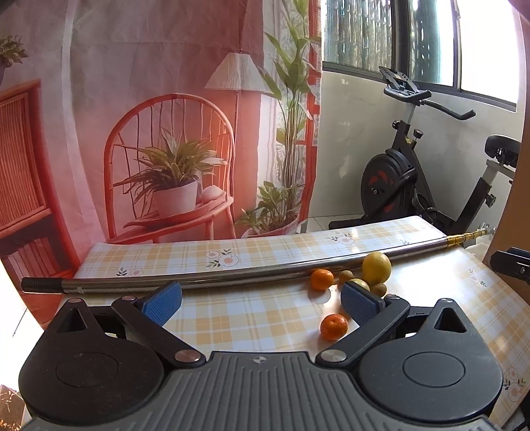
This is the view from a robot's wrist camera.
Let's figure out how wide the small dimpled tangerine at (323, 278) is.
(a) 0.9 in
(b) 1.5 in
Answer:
b
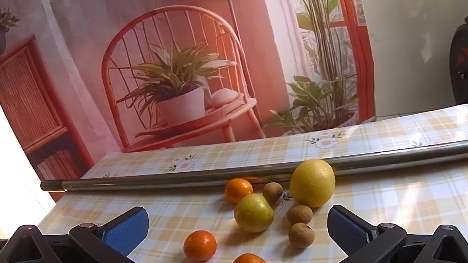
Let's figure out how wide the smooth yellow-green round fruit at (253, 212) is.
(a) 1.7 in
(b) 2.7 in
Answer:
a
